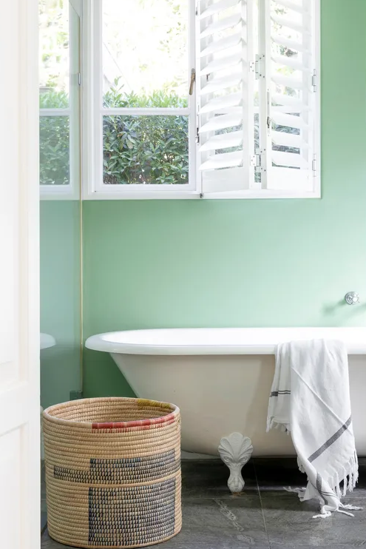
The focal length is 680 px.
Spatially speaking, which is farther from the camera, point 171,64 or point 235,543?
point 171,64

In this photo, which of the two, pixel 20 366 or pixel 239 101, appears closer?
pixel 20 366

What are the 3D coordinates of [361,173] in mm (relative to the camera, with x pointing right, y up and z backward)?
(959, 543, -3610)

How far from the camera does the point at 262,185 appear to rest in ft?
10.8

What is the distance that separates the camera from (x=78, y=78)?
139 inches

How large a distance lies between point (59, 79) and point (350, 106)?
5.08ft

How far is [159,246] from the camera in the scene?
363cm

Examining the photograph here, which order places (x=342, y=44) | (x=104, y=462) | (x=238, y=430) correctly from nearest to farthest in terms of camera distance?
(x=104, y=462), (x=238, y=430), (x=342, y=44)

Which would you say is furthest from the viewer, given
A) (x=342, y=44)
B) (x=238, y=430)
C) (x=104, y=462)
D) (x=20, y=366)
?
(x=342, y=44)

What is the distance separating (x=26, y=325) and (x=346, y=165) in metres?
2.50

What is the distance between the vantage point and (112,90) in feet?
12.0

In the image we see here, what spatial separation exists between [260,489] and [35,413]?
176 centimetres

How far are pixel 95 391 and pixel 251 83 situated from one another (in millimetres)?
1769

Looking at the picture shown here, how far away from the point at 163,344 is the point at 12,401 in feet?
4.79

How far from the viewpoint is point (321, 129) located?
3605 mm

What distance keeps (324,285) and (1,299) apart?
8.01ft

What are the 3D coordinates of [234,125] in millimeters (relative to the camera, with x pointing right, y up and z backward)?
(254, 731, -3311)

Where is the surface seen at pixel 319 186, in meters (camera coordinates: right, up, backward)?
(0.73, 0.47, -3.59)

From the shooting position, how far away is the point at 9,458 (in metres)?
1.48

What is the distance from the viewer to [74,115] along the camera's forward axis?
3.41 meters

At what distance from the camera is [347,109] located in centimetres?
360

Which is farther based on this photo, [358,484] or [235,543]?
[358,484]

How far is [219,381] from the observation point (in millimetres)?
2921
